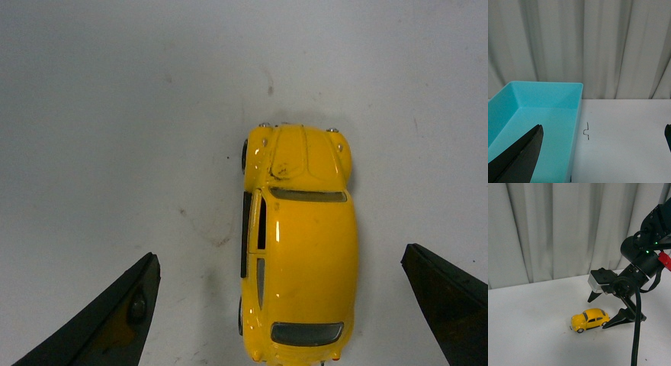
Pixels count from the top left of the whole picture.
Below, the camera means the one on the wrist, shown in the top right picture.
Estimate the distance between the camera and the empty turquoise bin seen at 523,126. Give it in inches.

I'd say 18.5 in.

Estimate the distance between the camera and point 510,27. Give it in inches.

I'd say 17.5 in.

Estimate the distance between the camera and the grey curtain seen at 588,45. Give it in inches.

I'd say 18.6 in.

Estimate the distance between the camera and point 618,12. Give it in inches.

I'd say 16.7 in.

Estimate the distance between the camera and point 586,155. Give it in inches.

I'd say 14.9 in.

Estimate the distance between the camera and point 590,167. Give it in inches.

I'd say 13.9 in.

